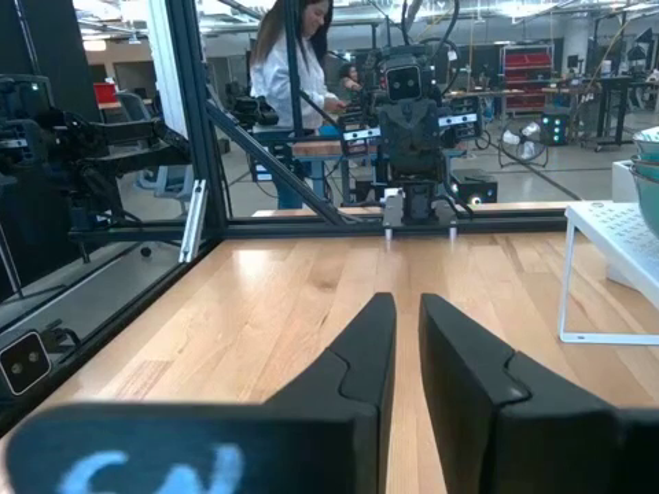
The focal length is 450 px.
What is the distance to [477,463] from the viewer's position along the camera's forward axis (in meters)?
0.07

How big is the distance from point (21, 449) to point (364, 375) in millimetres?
40

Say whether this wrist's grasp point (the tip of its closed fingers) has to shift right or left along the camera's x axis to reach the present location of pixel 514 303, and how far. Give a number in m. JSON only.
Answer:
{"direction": "right", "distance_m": 0.186}

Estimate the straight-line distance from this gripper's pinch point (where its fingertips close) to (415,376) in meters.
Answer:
0.30

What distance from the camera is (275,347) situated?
0.46m

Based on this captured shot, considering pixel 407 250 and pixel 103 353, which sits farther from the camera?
pixel 407 250

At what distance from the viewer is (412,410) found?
34.6 centimetres

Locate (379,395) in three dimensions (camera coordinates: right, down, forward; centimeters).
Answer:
(0.7, 2.0, 6.0)

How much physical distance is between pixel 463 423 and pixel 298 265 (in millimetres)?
585

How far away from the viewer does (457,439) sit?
0.08 meters

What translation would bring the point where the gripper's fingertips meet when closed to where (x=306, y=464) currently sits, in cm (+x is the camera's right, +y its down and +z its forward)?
(-2.2, -0.1, -7.2)

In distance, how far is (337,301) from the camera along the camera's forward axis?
53.5 centimetres

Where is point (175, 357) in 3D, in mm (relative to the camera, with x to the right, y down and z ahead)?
(-152, 110, 457)

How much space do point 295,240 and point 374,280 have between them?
218 millimetres

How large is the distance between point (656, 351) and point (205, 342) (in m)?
0.43

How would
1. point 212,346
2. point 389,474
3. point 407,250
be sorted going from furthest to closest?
point 407,250
point 212,346
point 389,474

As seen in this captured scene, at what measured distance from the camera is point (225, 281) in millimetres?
623

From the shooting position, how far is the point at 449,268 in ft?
1.93

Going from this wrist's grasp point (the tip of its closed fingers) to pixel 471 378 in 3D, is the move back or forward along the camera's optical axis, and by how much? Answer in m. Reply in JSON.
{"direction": "back", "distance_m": 0.039}

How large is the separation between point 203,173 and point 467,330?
0.74 metres

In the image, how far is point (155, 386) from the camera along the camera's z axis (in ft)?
1.36

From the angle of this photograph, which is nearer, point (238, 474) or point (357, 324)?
point (238, 474)

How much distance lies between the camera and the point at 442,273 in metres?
0.57

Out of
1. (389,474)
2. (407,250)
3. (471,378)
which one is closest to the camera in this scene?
(471,378)

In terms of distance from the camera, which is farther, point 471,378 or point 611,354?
point 611,354

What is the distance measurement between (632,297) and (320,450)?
539 mm

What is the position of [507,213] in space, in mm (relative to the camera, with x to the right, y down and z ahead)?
(301, -57, 731)
